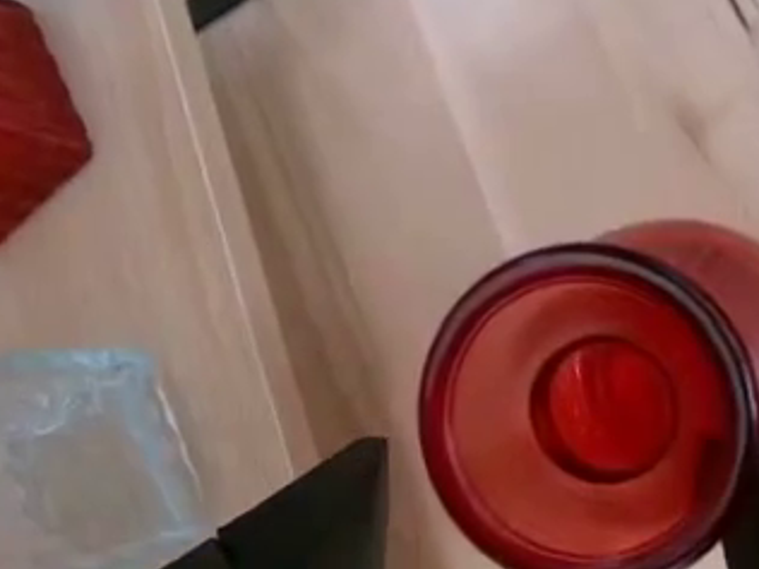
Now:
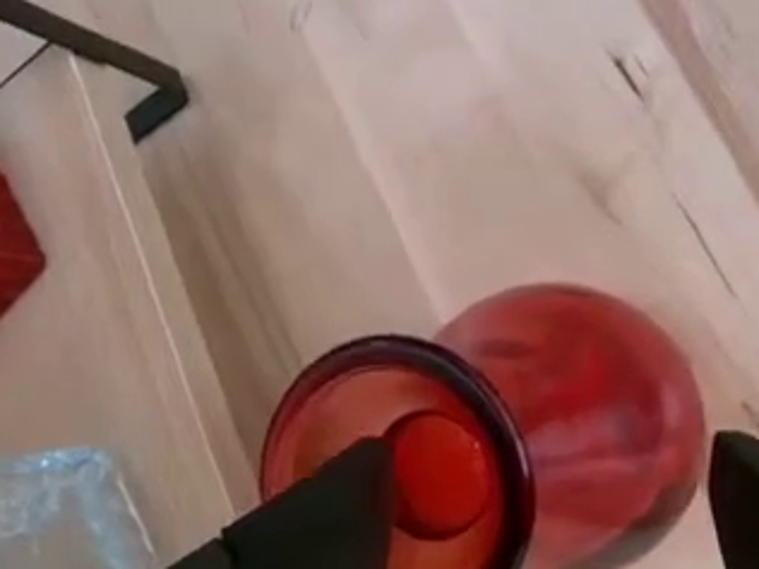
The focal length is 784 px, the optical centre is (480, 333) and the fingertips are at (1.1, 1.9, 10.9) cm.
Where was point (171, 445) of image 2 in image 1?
[220, 357]
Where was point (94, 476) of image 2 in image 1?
[136, 381]
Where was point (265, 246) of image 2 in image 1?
[322, 160]
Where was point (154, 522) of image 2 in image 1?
[195, 436]
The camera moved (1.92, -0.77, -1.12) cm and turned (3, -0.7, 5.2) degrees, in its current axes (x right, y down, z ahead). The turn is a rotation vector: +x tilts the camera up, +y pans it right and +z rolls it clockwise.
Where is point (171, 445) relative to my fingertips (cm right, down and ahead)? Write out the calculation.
Match in image 1: (220, 357)
Lens distortion: small
Without the rotation = (220, 357) rotated by (-3, 0.7, -5.2) degrees = (235, 421)
Parallax in x = 235 - 171 = 64 px
Pixels from centre = 235 - 480 = -245 px
Depth = (focal length * move right - pixels from centre * move ahead) / parallax = (784 * 1.92 - (-245) * (-1.12)) / 64 = (1505.28 - 274.4) / 64 = 1230.88 / 64 = 19.2 cm
Right of the camera = (x - centre x) * depth / focal length = (171 - 480) * 19.2 / 784 = -7.6 cm
Down from the camera = (y - centre y) * depth / focal length = (445 - 333) * 19.2 / 784 = 2.7 cm
From the fingertips = (right, down, depth) - fingertips = (-7.6, 2.7, 19.2) - (1.1, 1.9, 10.9) = (-8.7, 0.8, 8.3) cm
Would the fingertips close on that exact spot? no
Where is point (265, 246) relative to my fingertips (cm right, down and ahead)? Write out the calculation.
Match in image 1: (322, 160)
Lens distortion: small
Without the rotation = (322, 160) rotated by (-3, 0.7, -5.2) degrees = (320, 217)
Parallax in x = 320 - 265 = 55 px
Pixels from centre = 320 - 480 = -160 px
Depth = (focal length * move right - pixels from centre * move ahead) / parallax = (784 * 1.92 - (-160) * (-1.12)) / 55 = (1505.28 - 179.2) / 55 = 1326.08 / 55 = 24.1 cm
Right of the camera = (x - centre x) * depth / focal length = (265 - 480) * 24.1 / 784 = -6.6 cm
Down from the camera = (y - centre y) * depth / focal length = (246 - 333) * 24.1 / 784 = -2.7 cm
From the fingertips = (right, down, depth) - fingertips = (-6.6, -2.7, 24.1) - (1.1, 1.9, 10.9) = (-7.7, -4.6, 13.2) cm
Would the fingertips close on that exact spot? no
